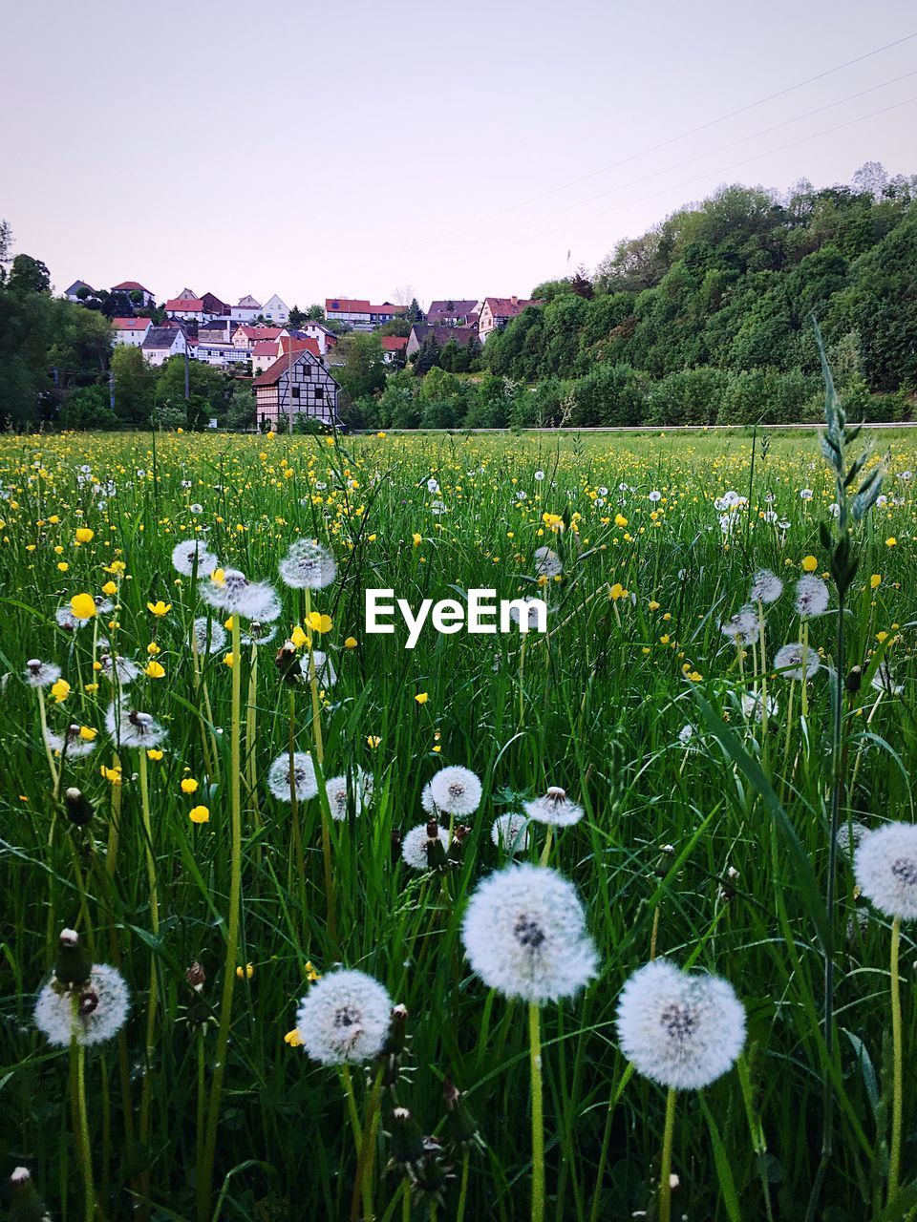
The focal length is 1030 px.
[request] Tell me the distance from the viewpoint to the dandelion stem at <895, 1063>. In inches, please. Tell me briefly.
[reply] About 15.5 inches.
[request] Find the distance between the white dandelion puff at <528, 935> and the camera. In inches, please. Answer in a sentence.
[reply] The camera is 14.0 inches from the white dandelion puff at <528, 935>.
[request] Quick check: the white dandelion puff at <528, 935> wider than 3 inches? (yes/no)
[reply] no
